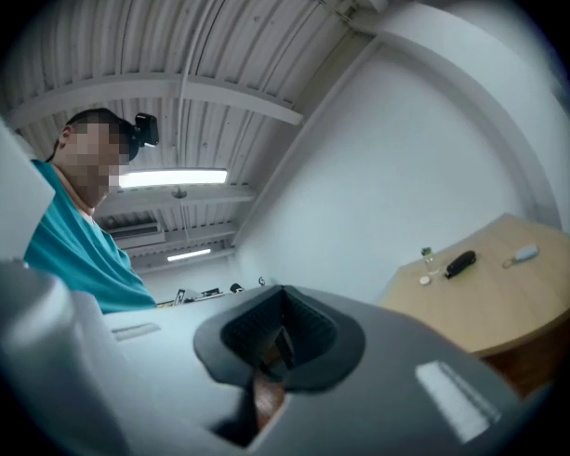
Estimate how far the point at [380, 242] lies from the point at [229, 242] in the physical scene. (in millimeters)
4429 millimeters

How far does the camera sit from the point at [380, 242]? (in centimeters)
106.5 centimeters

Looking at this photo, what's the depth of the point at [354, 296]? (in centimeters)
133.0 centimeters

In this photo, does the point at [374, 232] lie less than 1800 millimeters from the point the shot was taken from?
yes

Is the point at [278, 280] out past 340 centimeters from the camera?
no

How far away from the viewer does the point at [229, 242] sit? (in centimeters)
456.5 centimeters

